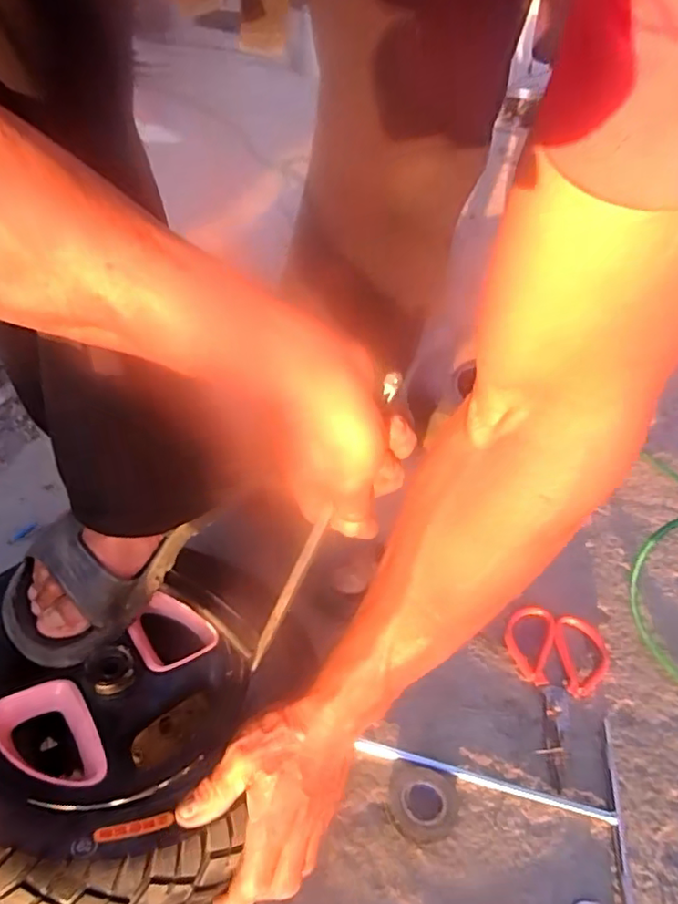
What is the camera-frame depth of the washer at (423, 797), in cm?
49.3
